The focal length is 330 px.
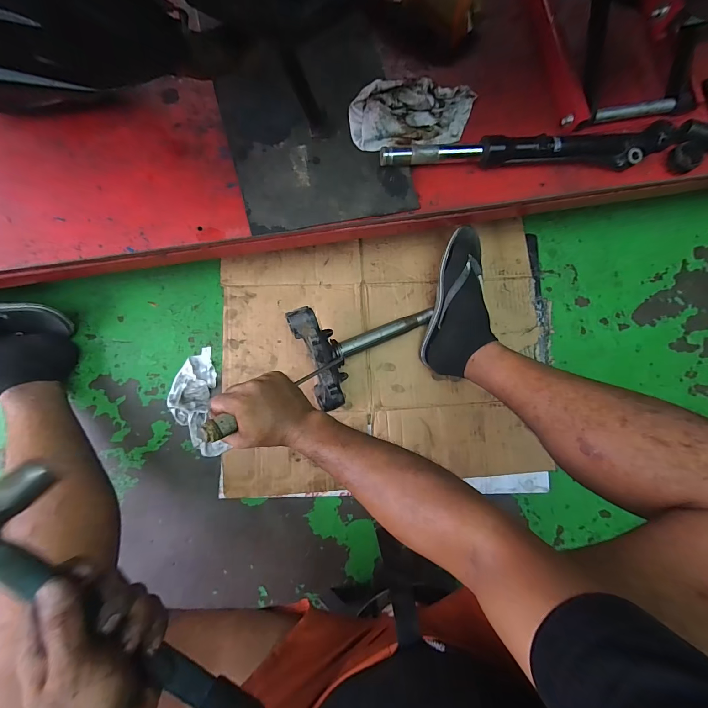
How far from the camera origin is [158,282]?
60.2cm

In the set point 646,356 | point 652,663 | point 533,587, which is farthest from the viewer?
point 646,356

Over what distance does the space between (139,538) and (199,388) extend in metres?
0.27

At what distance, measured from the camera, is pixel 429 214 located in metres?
0.52

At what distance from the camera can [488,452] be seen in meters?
0.62

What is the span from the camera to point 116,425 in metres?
0.58

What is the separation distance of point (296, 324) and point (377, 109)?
347mm

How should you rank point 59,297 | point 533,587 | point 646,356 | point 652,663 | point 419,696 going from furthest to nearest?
point 646,356, point 59,297, point 419,696, point 533,587, point 652,663

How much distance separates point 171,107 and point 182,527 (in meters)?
0.68

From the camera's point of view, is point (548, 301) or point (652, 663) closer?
point (652, 663)

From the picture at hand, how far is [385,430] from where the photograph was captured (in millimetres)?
611

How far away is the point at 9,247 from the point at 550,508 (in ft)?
3.23

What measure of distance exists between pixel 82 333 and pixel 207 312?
220mm

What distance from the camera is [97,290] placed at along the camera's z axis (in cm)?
58.9

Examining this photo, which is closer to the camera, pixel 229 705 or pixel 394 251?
pixel 229 705

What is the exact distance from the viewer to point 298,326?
518 mm

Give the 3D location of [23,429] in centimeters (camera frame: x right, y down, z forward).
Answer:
(-47.8, 10.9, 47.1)

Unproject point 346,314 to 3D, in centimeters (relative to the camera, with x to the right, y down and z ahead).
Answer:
(-1.4, -7.5, 62.0)

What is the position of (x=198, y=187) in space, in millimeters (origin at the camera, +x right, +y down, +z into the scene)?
(-235, -251, 489)

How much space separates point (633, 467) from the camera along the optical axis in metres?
0.32

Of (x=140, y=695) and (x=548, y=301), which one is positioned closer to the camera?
(x=140, y=695)

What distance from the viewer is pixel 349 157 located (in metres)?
0.51

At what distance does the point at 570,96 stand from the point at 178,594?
1.06 metres
